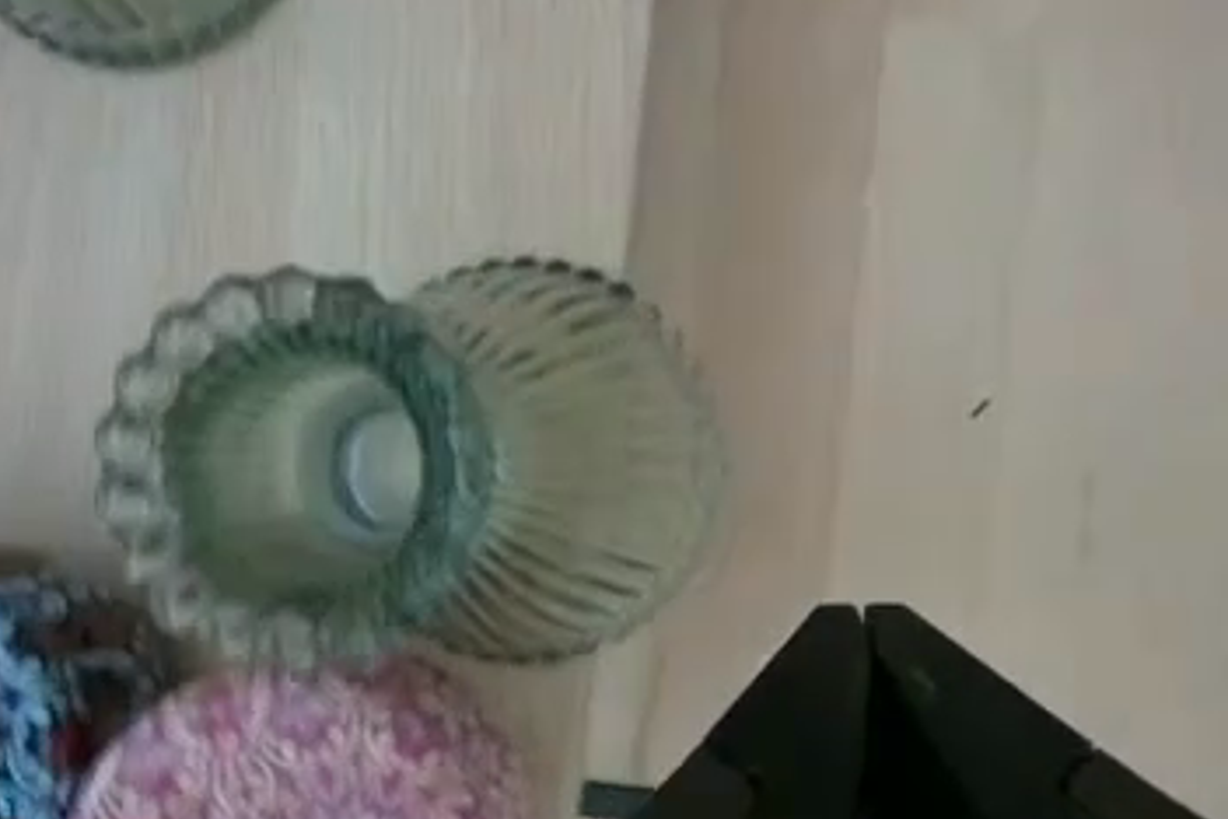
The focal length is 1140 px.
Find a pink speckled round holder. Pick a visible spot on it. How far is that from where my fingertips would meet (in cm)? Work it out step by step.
Where the fingertips would meet: at (853, 654), depth ≈ 11.0 cm
Pink speckled round holder: at (306, 775), depth ≈ 16.0 cm
Forward = object depth − fingertip depth = 16.0 − 11.0 = 5.0 cm
Right of the fingertips ≈ -7.3 cm
Down from the fingertips ≈ 2.6 cm
Distance = √(forward² + right² + down²) = √(5.0² + (-7.3)² + 2.6²) = 9.2 cm
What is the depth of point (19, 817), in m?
0.161
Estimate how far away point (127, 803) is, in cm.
15.9
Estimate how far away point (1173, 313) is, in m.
0.334
